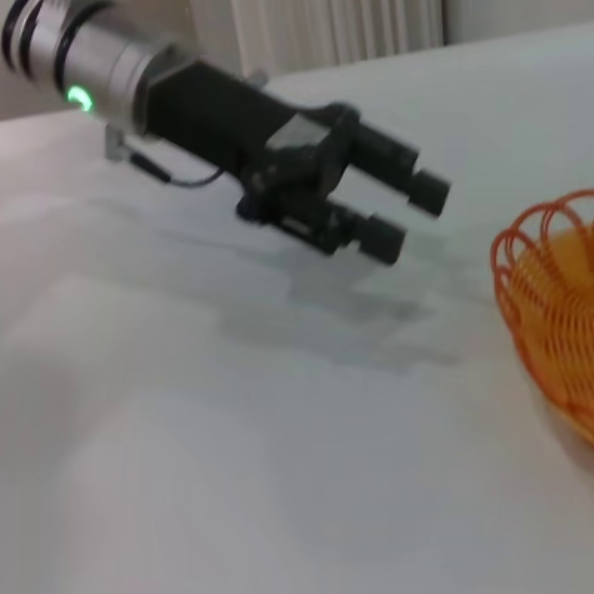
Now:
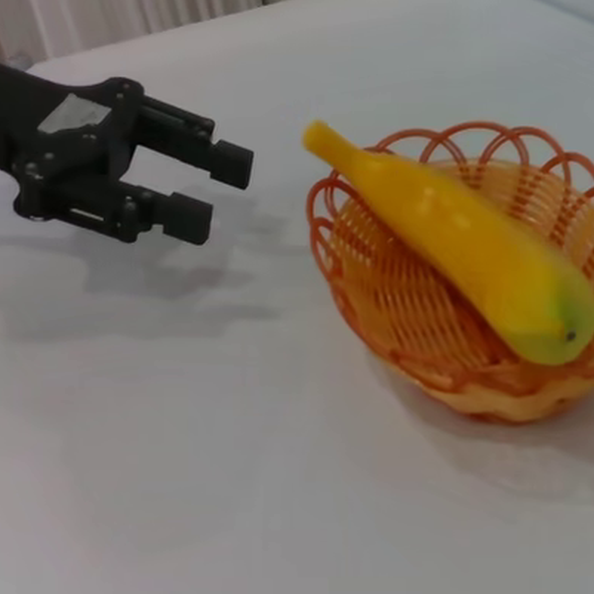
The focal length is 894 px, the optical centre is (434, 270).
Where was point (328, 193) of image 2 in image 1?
[508, 242]
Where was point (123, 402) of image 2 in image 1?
[316, 408]
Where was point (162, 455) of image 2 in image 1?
[347, 461]
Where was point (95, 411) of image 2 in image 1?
[292, 412]
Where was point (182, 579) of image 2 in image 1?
[361, 575]
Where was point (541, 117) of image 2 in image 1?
out of view
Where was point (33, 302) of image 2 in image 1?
[243, 308]
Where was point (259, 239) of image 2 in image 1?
[442, 275]
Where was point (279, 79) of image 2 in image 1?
[468, 125]
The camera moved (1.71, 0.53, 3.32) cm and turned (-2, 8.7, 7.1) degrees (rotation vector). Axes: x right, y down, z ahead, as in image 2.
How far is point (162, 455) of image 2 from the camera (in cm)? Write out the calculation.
Match in image 1: (347, 461)
Lens distortion: small
Without the rotation = (347, 461) rotated by (2, -8.7, -7.1) degrees = (231, 451)
Parallax in x = 231 - 162 = 69 px
Pixels from centre = 231 - 434 = -203 px
Depth = (focal length · move right - pixels from centre · move ahead) / parallax = (894 · 1.71 - (-203) · 3.32) / 69 = (1528.74 - (-673.96)) / 69 = 2202.7 / 69 = 31.9 cm
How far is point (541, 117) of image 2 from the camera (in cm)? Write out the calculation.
Match in image 1: out of view, so can't triangulate
Estimated depth ≈ 53.0 cm
